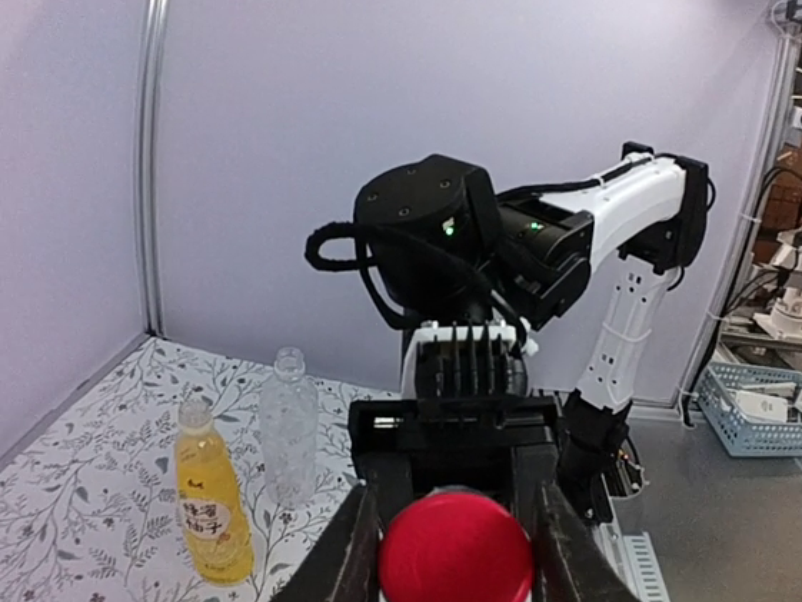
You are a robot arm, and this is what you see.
(1) Between the small round red plastic cap near [455, 552] and the orange-filled bottle near [215, 522], which lies closer to the gripper fingers?
Solution: The small round red plastic cap — that one's closer.
